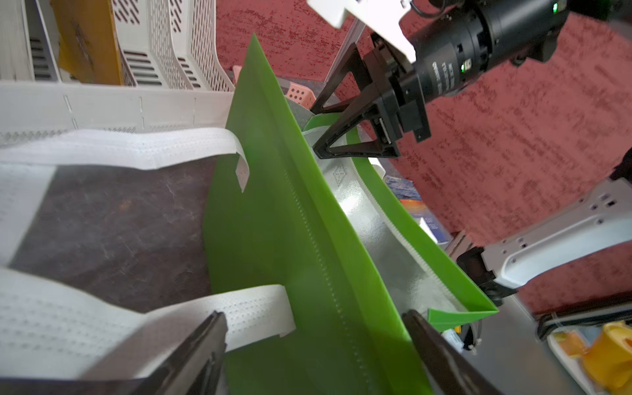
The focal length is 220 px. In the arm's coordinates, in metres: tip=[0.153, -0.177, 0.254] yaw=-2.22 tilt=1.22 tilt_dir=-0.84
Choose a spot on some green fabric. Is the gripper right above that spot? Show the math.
Green fabric: pixel (279, 235)
Where the gripper would land: (282, 338)
Error right in the image: about -0.011 m
Error up in the image: about 0.052 m
Image right, in the arm's axes = (cos(yaw), sin(yaw)) = (cos(-2.22), sin(-2.22)) = (-0.605, -0.797)
Image up, in the arm's axes = (-sin(yaw), cos(yaw)) = (0.797, -0.605)
Move = error right * image right + error up * image up = -0.011 * (-0.605, -0.797) + 0.052 * (0.797, -0.605) = (0.048, -0.023) m
Goal = tip + move = (0.153, -0.177) + (0.048, -0.023) = (0.201, -0.200) m
Distance to move = sqrt(0.048^2 + (-0.023)^2) = 0.053 m
Lined up (within 0.02 m)? 0.053 >= 0.02, so no
